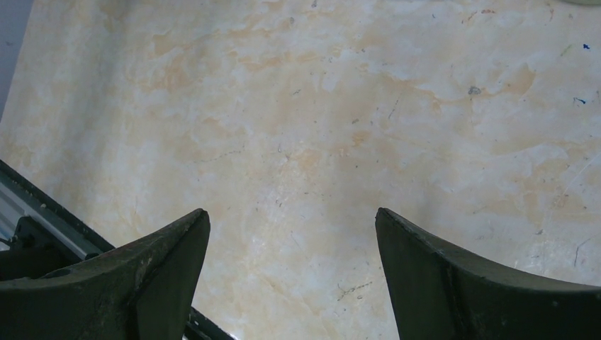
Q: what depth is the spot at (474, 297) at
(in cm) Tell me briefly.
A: The depth of the spot at (474, 297) is 6.8 cm.
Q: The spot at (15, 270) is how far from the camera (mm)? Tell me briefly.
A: The depth of the spot at (15, 270) is 342 mm.
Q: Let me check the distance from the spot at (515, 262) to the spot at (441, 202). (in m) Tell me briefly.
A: The spot at (441, 202) lies at a distance from the spot at (515, 262) of about 0.057 m.
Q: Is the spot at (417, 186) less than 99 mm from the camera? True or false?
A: false
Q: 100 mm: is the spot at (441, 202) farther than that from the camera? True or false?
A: true
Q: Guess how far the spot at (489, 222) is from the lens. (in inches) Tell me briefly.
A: The distance between the lens and the spot at (489, 222) is 8.0 in.
